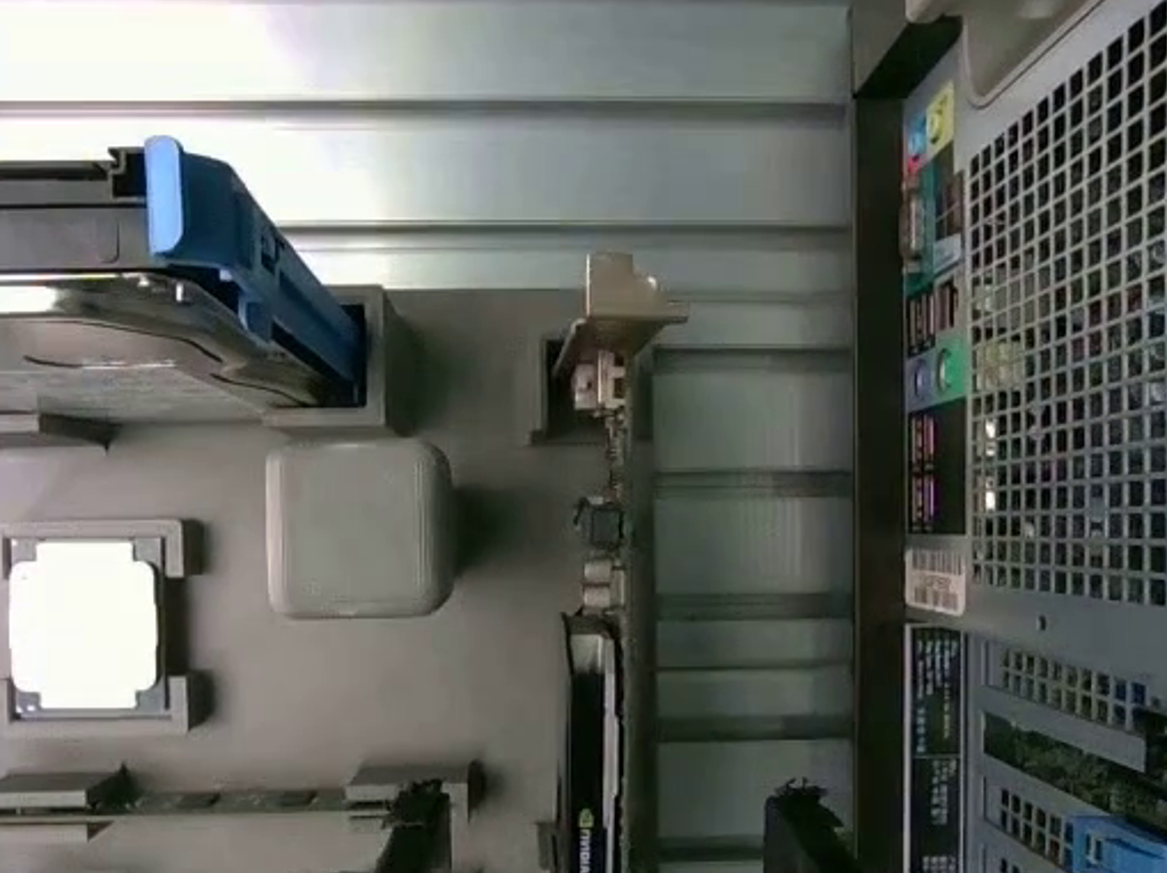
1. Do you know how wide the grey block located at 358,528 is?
roughly 30 mm
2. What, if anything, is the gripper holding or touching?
Nothing, as far as can be seen.
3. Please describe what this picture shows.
The picture is an overhead view of computer components, including a processor, a graphics card and a drive with a blue bracket, set in a grey holder beside a computer case on a ribbed metallic surface.
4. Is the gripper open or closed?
The gripper is open.
